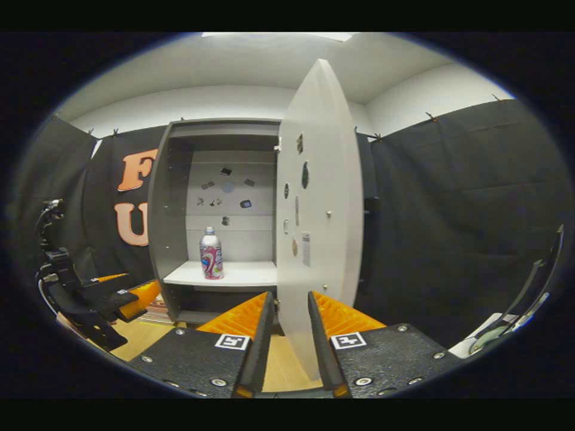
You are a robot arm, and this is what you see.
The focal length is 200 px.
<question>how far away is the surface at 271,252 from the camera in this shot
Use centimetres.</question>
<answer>Around 84.7 cm</answer>
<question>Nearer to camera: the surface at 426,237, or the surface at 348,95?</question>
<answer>The surface at 426,237</answer>
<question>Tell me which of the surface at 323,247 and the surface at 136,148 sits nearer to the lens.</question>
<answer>The surface at 323,247</answer>
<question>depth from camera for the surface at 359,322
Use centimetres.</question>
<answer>Around 8.3 cm</answer>
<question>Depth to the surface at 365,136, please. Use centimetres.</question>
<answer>Around 128.4 cm</answer>
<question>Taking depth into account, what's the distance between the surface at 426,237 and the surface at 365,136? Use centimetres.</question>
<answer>Around 95.0 cm</answer>
